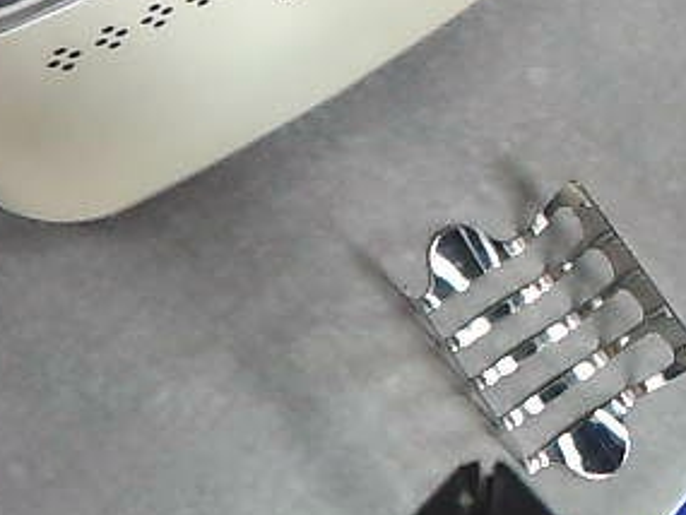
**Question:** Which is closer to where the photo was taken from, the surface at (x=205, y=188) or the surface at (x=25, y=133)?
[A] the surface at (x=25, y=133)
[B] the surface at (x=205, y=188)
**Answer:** A

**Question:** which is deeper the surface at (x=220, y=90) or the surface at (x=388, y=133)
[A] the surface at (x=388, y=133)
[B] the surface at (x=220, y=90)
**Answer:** A

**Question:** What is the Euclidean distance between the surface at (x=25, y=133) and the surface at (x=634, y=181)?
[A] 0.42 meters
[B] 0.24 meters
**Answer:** B

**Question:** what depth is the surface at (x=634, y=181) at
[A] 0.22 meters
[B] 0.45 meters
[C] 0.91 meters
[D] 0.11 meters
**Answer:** B

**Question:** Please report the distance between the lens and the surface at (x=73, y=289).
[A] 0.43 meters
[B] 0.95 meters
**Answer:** A

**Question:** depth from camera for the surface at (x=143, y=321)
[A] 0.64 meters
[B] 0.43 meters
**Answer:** B

